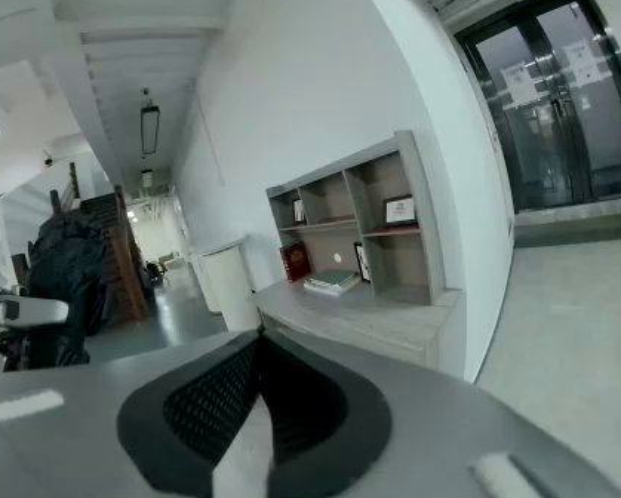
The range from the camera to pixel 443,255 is 0.8 meters.
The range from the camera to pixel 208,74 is 1.6 meters.
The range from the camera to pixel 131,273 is 2.3 meters.
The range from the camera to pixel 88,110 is 1.3 meters.
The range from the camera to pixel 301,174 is 1.2 meters.
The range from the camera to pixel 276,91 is 1.1 meters.
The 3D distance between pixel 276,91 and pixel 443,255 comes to 1.2 meters.
